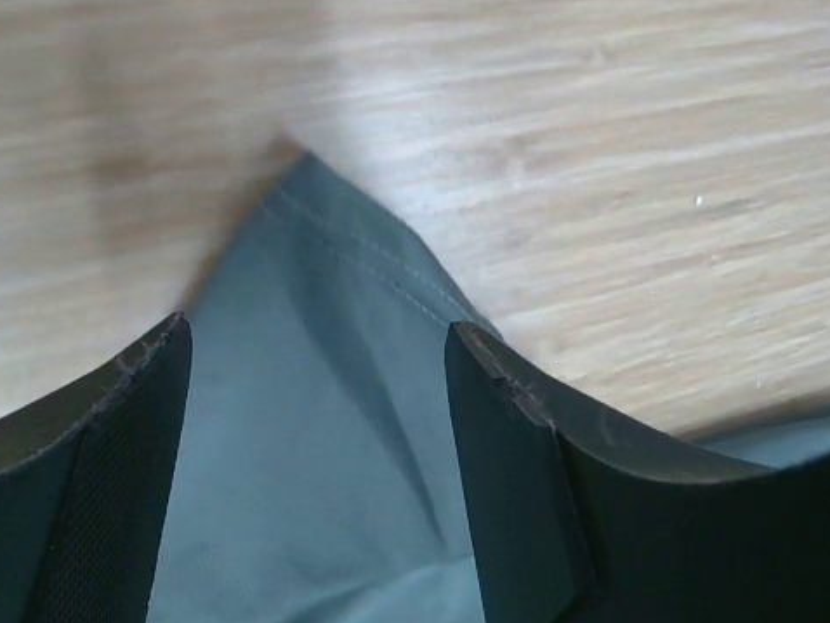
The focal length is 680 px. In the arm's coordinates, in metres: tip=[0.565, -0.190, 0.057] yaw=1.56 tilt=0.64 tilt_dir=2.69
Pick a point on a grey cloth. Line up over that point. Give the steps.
Grey cloth: at (315, 531)
Where the gripper would land: (283, 270)
Offset right in the picture ≈ 0.009 m
Offset up in the picture ≈ -0.090 m
Picture right, in the arm's axes = (cos(yaw), sin(yaw)) = (cos(1.56), sin(1.56)) = (0.011, 1.000)
Picture up, in the arm's axes = (-sin(yaw), cos(yaw)) = (-1.000, 0.011)
Move = offset right · picture right + offset up · picture up = 0.009 · (0.011, 1.000) + (-0.090) · (-1.000, 0.011) = (0.090, 0.008) m
Goal = tip + move = (0.565, -0.190) + (0.090, 0.008) = (0.655, -0.182) m
Length of the move = √(0.090² + 0.008²) = 0.090 m
Lined up already (within 0.02 m)? 0.090 ≥ 0.02, so no
